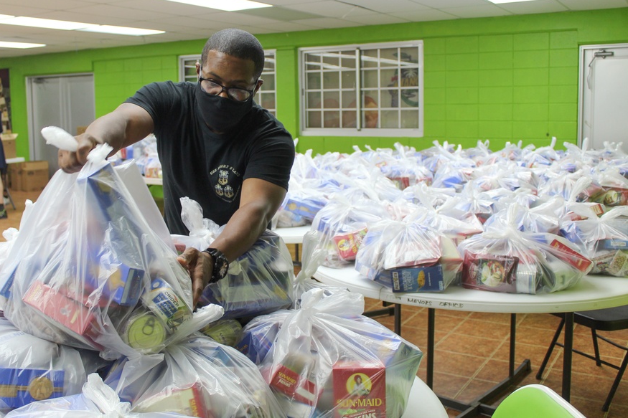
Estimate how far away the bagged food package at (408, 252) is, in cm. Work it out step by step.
Edges: (355, 258), (462, 258)
Physical span: about 35.6 cm
Apparent span = 462 - 355 = 107 px
Focal length: about 600 px
Depth = focal length * physical span / apparent span = 600 * 35.6 / 107 = 199.6 cm
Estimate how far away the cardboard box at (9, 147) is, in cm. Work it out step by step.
Edges: (9, 133), (9, 158)
Physical span: about 38.8 cm
Apparent span = 158 - 133 = 25 px
Depth = focal length * physical span / apparent span = 600 * 38.8 / 25 = 931.2 cm
